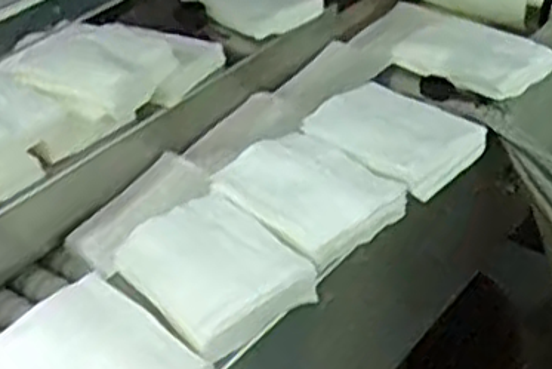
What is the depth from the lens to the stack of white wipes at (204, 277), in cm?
47.5
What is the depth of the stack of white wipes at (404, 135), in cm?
57.1
